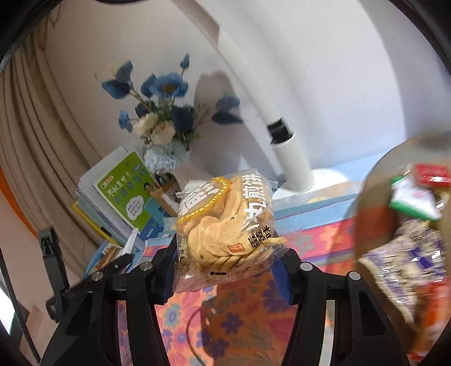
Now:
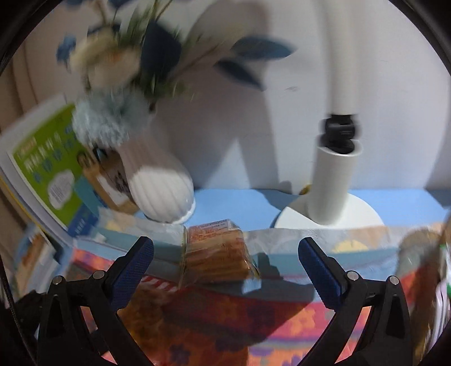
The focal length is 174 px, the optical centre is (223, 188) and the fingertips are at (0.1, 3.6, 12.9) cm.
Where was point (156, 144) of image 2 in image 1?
[194, 167]
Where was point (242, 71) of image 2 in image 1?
[228, 116]
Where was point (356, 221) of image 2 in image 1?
[325, 184]
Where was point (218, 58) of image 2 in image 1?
[211, 114]
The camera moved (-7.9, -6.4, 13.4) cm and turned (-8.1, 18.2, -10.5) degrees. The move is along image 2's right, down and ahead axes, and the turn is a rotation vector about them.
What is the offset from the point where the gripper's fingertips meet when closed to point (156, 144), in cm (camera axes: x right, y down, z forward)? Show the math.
Match in image 1: (194, 167)
Lens distortion: too large to triangulate
Estimated depth ≈ 18.5 cm
Right of the camera ≈ -7.7 cm
Down from the camera ≈ -5.2 cm
From the fingertips = (right, down, depth) - fingertips = (-7.7, -5.2, 18.5) - (0.1, 3.6, 12.9) = (-7.8, -8.8, 5.6) cm
Between the fingers? no
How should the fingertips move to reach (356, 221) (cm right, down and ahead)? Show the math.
Match in image 1: (325, 184)
Lens distortion: too large to triangulate
Estimated depth ≈ 16.6 cm
Right of the camera ≈ 16.6 cm
Down from the camera ≈ 4.1 cm
From the fingertips = (right, down, depth) - fingertips = (16.6, 4.1, 16.6) - (0.1, 3.6, 12.9) = (16.5, 0.5, 3.7) cm
Between the fingers? no
